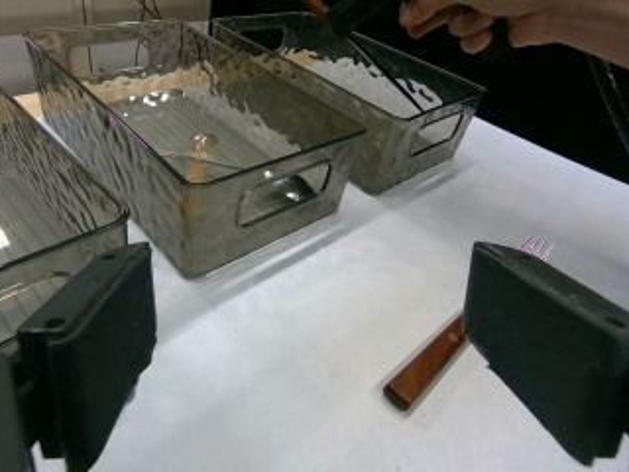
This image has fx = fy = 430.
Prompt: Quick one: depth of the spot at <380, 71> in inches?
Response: Roughly 19.8 inches.

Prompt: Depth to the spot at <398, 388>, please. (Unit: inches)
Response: Roughly 9.2 inches.

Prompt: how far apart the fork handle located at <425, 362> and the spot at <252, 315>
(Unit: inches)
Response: Roughly 4.2 inches.

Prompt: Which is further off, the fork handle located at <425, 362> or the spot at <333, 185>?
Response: The spot at <333, 185>.

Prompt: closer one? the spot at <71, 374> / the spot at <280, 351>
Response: The spot at <71, 374>.

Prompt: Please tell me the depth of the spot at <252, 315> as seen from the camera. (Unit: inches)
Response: Roughly 10.3 inches.

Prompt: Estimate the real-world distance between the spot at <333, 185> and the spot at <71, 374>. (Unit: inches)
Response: Roughly 10.9 inches.

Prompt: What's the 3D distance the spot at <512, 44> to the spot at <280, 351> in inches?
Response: Roughly 11.6 inches.

